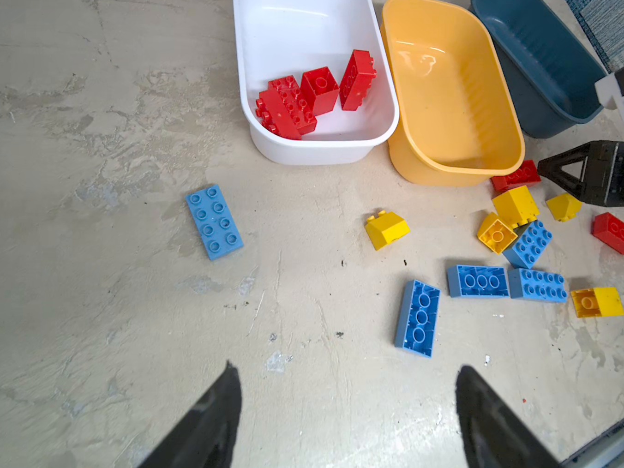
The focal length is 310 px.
1. Coming at the blue brick seen at (216,226) from the side nearest the gripper: is that from the left or right in the image?
right
2. A person stands in front of the camera, facing it. Which of their hands, left or right, is farther from the blue brick seen at (216,226)?
left
